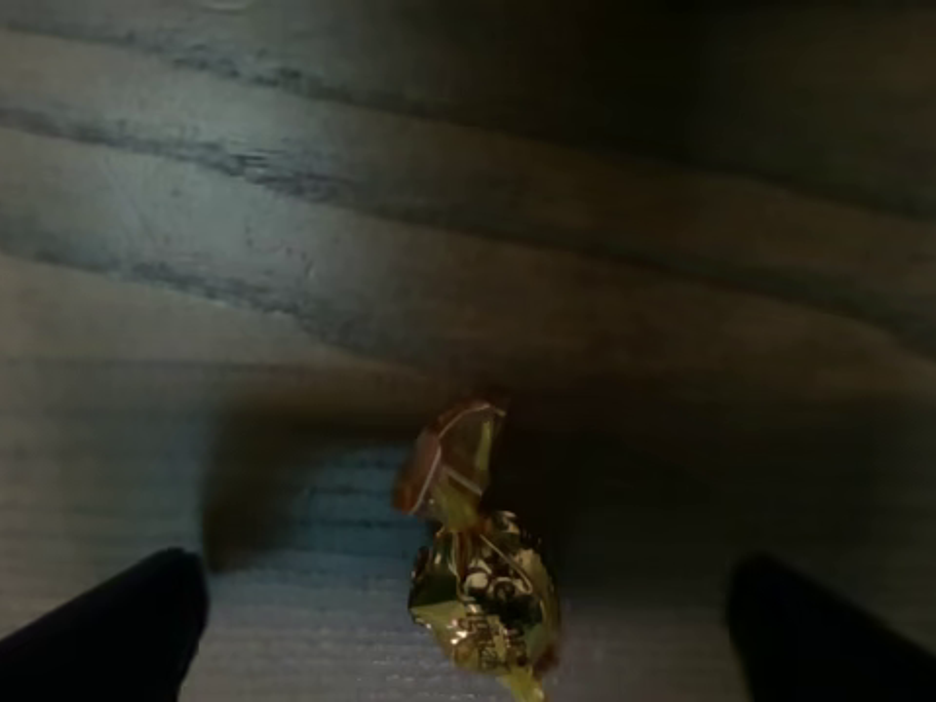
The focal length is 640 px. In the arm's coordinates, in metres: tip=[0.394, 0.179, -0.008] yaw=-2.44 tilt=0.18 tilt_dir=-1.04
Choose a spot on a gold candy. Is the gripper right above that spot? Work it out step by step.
Gold candy: at (480, 576)
Where the gripper would land: (477, 536)
Offset right in the picture ≈ 0.000 m
Offset up in the picture ≈ 0.005 m, ignoring height (the point only appears below the landing spot because of the viewpoint)
Picture right, in the arm's axes = (cos(yaw), sin(yaw)) = (cos(-2.44), sin(-2.44)) = (-0.764, -0.645)
Picture up, in the arm's axes = (-sin(yaw), cos(yaw)) = (0.645, -0.764)
Move = offset right * picture right + offset up * picture up = 0.000 * (-0.764, -0.645) + 0.005 * (0.645, -0.764) = (0.003, -0.004) m
New position = tip + move = (0.394, 0.179) + (0.003, -0.004) = (0.397, 0.175) m
Distance to move = sqrt(0.003^2 + (-0.004)^2) = 0.005 m
Lined up (within 0.02 m)? 0.005 < 0.02, so yes
